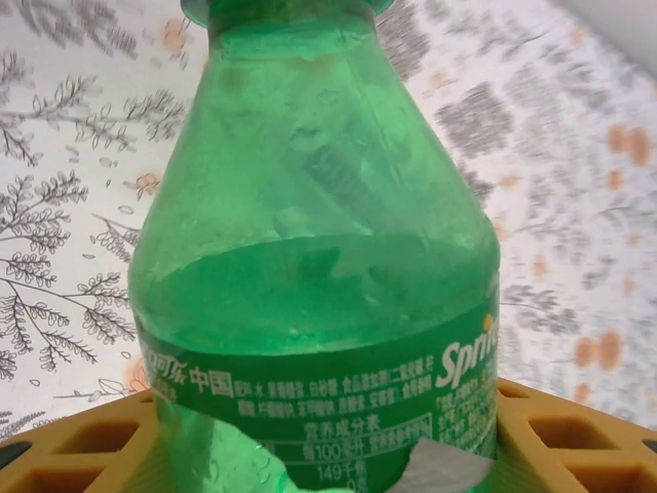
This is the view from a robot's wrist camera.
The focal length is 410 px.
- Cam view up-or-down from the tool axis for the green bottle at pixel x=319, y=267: up
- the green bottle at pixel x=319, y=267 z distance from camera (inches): 2.2
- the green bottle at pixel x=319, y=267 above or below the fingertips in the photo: above
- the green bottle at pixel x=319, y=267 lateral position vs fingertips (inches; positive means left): 0.1
